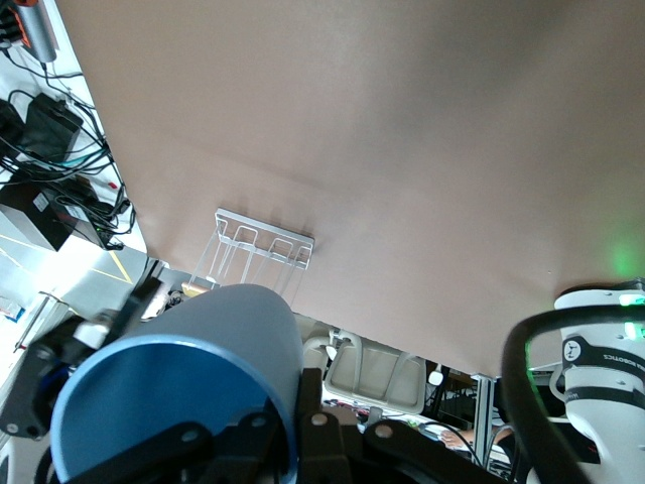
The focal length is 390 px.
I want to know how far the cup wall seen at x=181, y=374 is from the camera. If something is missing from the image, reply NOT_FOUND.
~18.6 cm
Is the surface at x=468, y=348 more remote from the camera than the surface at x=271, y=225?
yes
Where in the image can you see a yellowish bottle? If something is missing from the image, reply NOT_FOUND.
NOT_FOUND
